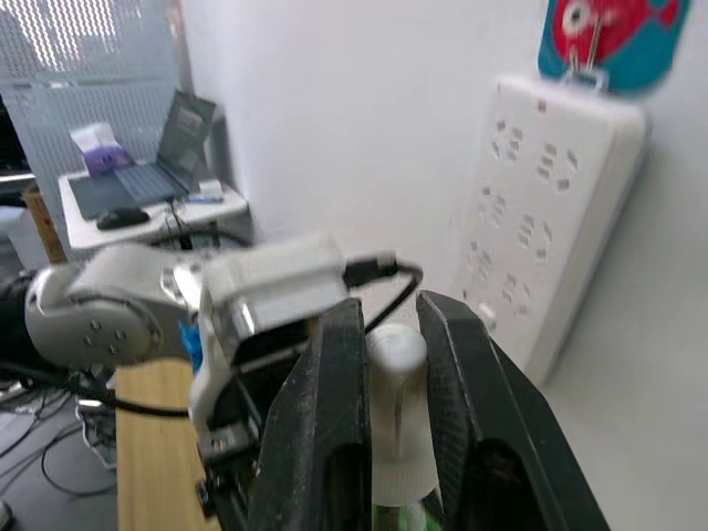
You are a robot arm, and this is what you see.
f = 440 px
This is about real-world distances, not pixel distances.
From point x=179, y=274 to point x=266, y=352 it is 12.8 centimeters.
Behind point x=266, y=352, at a greater camera distance, sits point x=498, y=148, by 9.3 centimeters.
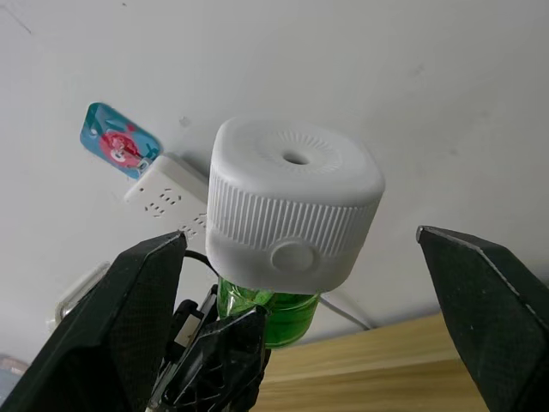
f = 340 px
From point x=287, y=202 to point x=218, y=91 it is 22.3 centimeters.
Behind point x=279, y=268, at a greater camera distance, sits point x=97, y=217, by 35.7 centimeters.
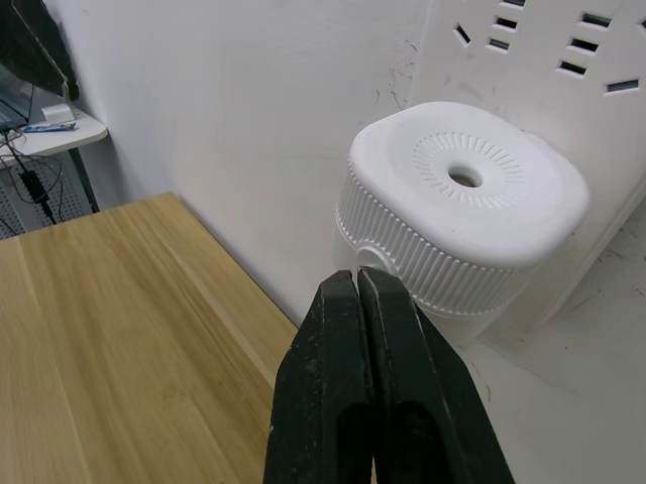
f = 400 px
From point x=4, y=452 to point x=379, y=24 it is 38.0 centimeters.
Behind point x=450, y=45, at a greater camera distance, sits point x=275, y=94, by 15.0 centimeters.
